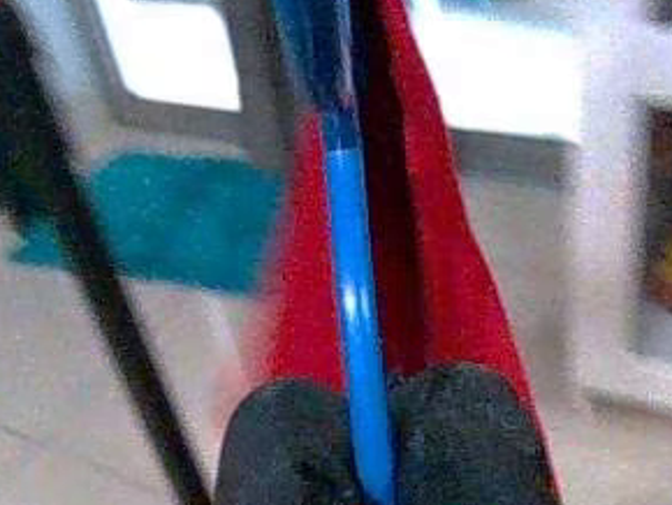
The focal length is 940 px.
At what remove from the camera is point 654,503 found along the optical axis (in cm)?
96.7

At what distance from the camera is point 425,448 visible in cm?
7.9

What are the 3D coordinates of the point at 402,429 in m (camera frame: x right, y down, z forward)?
(0.006, 0.016, 0.084)

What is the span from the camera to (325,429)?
82 millimetres

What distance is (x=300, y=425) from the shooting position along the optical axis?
8.1 centimetres

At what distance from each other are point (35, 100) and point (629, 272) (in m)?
0.668

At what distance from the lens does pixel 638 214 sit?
2.884 ft

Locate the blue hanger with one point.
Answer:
(348,239)

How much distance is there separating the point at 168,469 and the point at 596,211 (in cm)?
52.8

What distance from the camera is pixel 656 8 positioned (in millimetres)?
780

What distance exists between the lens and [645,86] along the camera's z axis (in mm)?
811

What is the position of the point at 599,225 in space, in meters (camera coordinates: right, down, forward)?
(0.250, -0.023, 0.902)

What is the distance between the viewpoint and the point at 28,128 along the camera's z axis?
397mm
